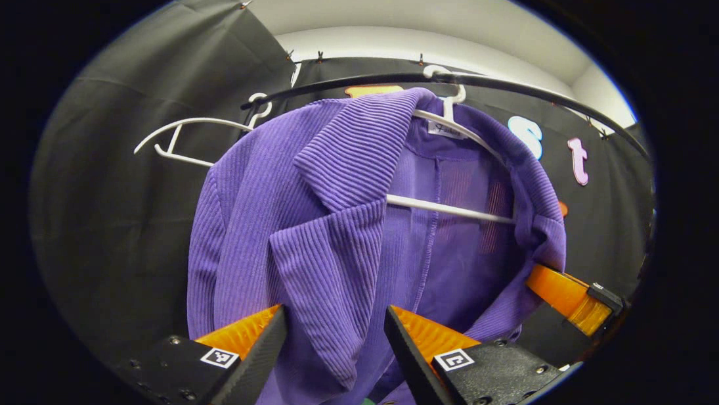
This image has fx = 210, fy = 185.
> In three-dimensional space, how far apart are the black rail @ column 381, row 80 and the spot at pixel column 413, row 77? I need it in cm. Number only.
4.3
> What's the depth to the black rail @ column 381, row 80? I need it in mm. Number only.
220
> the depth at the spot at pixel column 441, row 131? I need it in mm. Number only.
173
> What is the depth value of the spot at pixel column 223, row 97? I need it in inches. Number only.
19.6
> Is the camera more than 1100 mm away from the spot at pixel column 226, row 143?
No.
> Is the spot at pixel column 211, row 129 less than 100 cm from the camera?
Yes.
